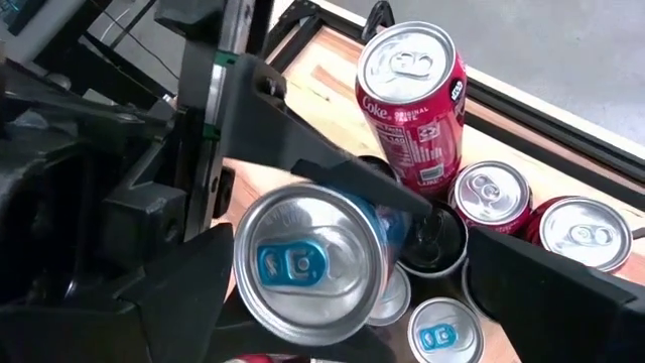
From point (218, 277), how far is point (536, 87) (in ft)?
4.907

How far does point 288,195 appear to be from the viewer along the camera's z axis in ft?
0.314

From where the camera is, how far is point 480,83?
1.428 feet

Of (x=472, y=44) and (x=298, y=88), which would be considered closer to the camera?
(x=298, y=88)

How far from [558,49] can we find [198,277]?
1.619 m

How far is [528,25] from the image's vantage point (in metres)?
1.344

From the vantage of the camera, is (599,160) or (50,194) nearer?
(50,194)

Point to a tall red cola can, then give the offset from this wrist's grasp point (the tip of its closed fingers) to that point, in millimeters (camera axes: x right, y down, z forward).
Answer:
(413, 92), offset (31, -62, 49)

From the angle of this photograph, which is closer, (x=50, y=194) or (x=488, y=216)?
(x=50, y=194)

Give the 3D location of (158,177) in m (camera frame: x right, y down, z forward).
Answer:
(-0.055, -0.001, 0.106)

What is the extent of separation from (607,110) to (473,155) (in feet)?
3.706

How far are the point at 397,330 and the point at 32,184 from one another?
0.234 metres

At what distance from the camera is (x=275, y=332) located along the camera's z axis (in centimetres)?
9.4

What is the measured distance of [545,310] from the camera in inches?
2.93

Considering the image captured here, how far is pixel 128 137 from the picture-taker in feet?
0.304

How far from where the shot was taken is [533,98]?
41.5 cm

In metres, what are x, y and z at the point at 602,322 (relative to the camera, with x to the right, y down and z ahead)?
(0.052, 0.027, 0.061)

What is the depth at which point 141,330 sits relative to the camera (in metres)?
0.060
